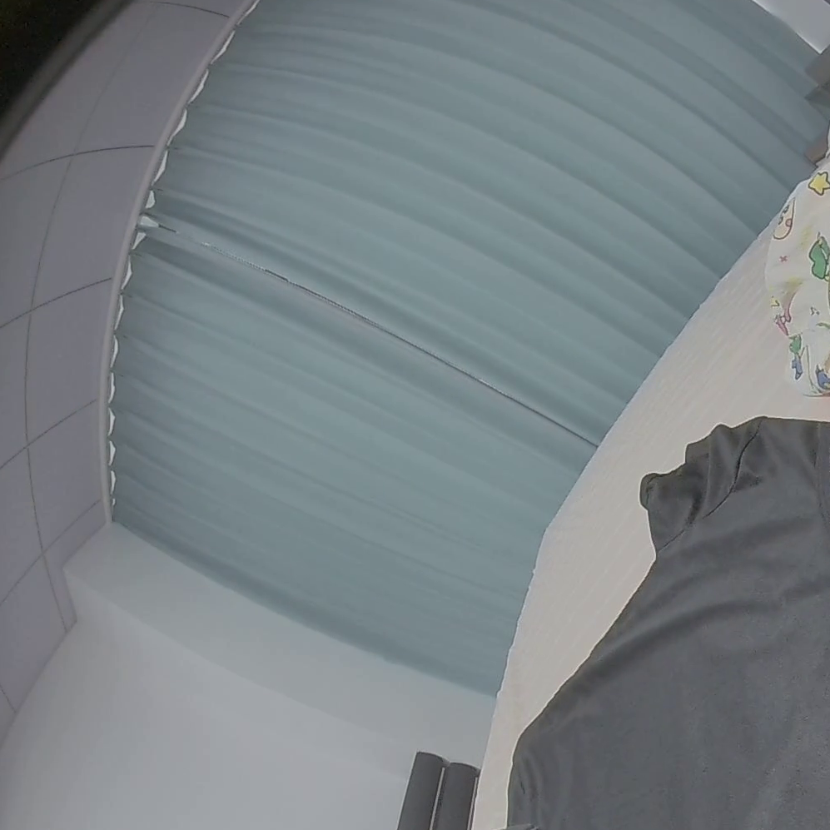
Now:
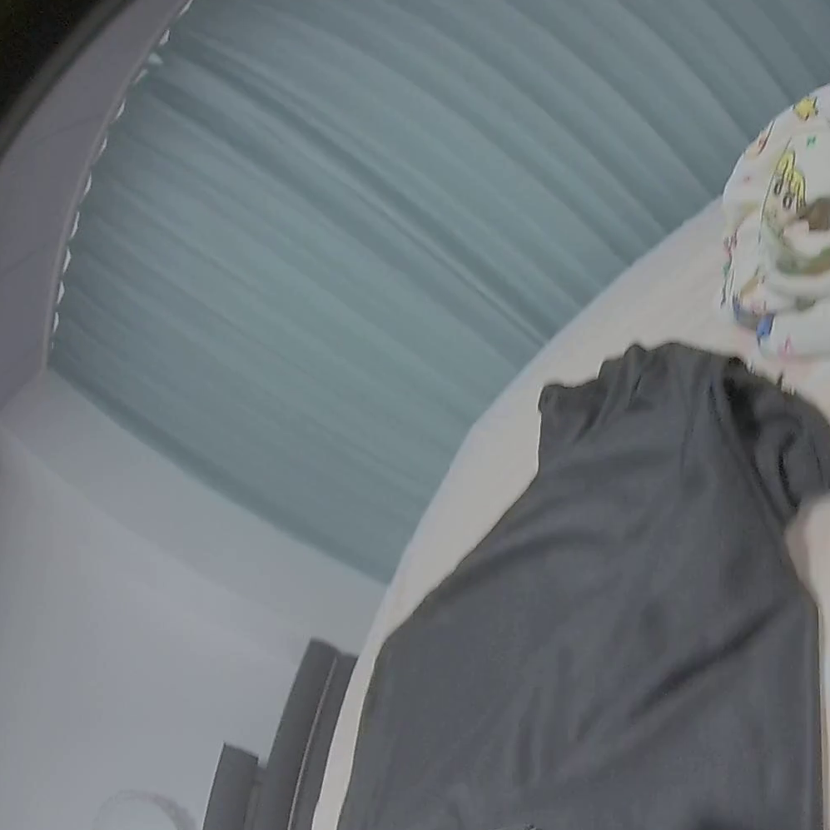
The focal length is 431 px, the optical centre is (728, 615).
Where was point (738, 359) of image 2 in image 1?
out of view
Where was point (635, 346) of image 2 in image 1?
[721, 428]
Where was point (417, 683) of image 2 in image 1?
[574, 771]
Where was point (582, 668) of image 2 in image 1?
[780, 718]
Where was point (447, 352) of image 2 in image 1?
[507, 468]
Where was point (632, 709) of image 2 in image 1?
out of view
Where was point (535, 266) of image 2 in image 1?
[572, 375]
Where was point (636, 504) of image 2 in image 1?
[786, 569]
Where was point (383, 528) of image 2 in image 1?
[472, 639]
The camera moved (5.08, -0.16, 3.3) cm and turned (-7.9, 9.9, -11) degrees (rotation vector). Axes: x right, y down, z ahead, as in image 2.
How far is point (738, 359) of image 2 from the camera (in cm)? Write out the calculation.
Same point in image 1: out of view, so can't triangulate
Estimated depth ≈ 22.5 cm
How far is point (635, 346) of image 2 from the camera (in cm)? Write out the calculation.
Same point in image 1: (721, 428)
Lens distortion: too large to triangulate
Estimated depth ≈ 34.9 cm
